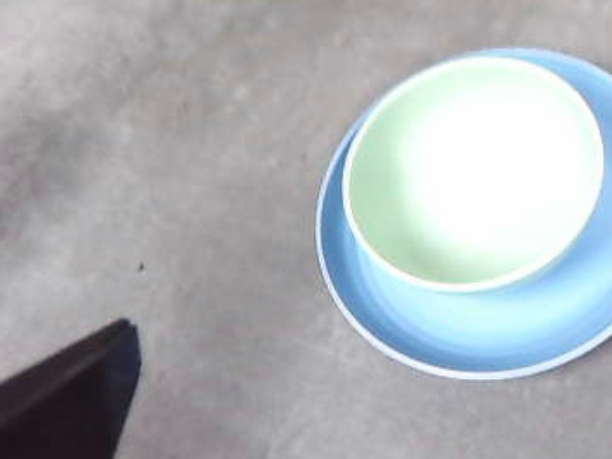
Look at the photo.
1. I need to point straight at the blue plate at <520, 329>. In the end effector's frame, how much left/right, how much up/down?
The in-plane displacement from the gripper axis to the blue plate at <520, 329> amounts to 4.9 cm to the right and 15.9 cm down.
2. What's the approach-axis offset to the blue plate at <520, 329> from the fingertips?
To be level with the blue plate at <520, 329>, the gripper must still advance 24.0 cm.
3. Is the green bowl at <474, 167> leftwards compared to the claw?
No
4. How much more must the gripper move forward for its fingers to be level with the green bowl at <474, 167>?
Moving straight along its axis, the tool tip reaches the level of the green bowl at <474, 167> after 31.5 cm.
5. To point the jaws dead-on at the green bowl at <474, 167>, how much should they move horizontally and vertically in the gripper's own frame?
In the end effector's frame, pointing the fingers straight at the green bowl at <474, 167> calls for a shift of 2.9 cm to the right and 9.8 cm down.
